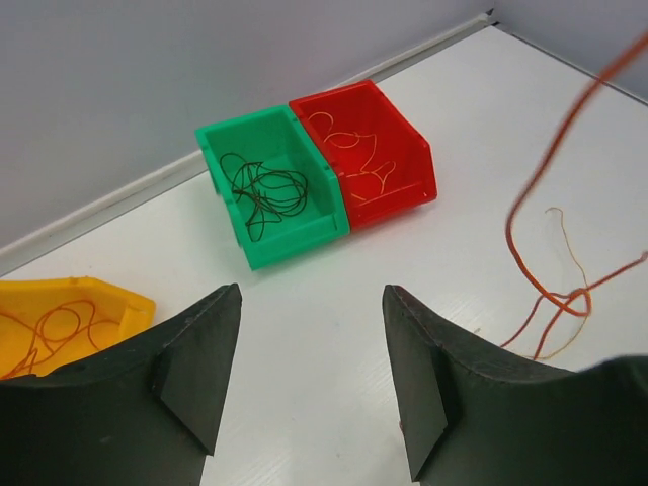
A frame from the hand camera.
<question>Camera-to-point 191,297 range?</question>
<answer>435 millimeters</answer>
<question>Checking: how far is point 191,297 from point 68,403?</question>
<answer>404 millimeters</answer>
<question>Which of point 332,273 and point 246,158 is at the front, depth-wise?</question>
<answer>Point 332,273</answer>
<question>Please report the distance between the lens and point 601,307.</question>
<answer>433 millimeters</answer>
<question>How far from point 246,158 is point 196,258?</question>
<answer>152 millimeters</answer>
